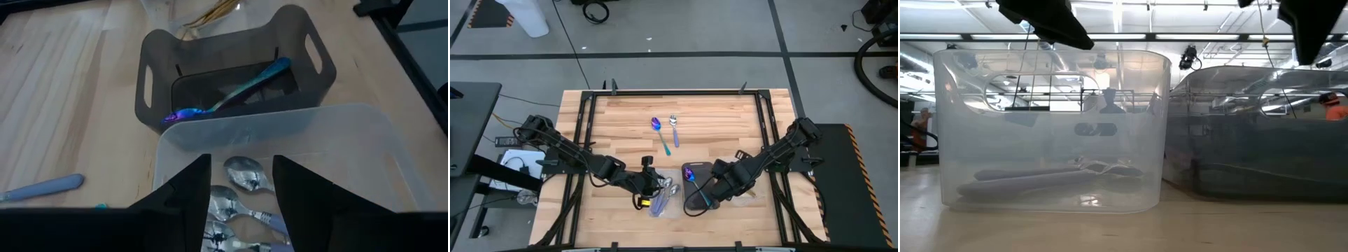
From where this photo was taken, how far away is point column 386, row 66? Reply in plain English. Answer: Roughly 0.309 metres from the viewpoint.
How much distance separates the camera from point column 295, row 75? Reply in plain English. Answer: 0.314 metres.
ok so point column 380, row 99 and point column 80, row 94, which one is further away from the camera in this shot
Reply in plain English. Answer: The farther one is point column 80, row 94.
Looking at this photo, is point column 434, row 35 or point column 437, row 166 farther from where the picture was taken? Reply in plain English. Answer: Point column 434, row 35 is more distant.
